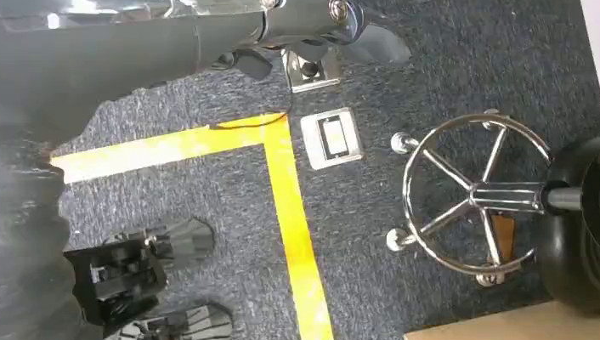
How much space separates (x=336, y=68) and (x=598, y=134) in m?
0.606

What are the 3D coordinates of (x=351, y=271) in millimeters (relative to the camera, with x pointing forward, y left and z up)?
(776, -110, -216)

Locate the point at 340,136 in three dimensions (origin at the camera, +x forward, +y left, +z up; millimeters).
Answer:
(797, -88, 72)

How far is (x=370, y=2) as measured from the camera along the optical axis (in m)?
0.812

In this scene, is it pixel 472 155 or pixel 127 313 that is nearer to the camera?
pixel 127 313

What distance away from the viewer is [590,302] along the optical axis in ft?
2.084

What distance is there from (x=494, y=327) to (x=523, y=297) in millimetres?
118

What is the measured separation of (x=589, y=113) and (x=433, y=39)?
390mm

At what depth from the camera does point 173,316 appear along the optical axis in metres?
0.753

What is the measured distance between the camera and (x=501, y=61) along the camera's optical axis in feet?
2.635

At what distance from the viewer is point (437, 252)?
69.7cm

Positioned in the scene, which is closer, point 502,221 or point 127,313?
point 127,313

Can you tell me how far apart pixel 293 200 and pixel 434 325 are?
1.327 ft

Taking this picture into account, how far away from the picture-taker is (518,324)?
0.713 m

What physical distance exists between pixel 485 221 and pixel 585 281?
18.8 cm

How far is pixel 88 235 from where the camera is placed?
77.6cm

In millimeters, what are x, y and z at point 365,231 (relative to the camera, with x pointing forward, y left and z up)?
(782, -142, -132)

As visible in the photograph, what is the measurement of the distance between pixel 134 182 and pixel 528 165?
0.850m

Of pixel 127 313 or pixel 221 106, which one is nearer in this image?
pixel 127 313

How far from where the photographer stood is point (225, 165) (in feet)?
2.591

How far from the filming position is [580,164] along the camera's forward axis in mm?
587
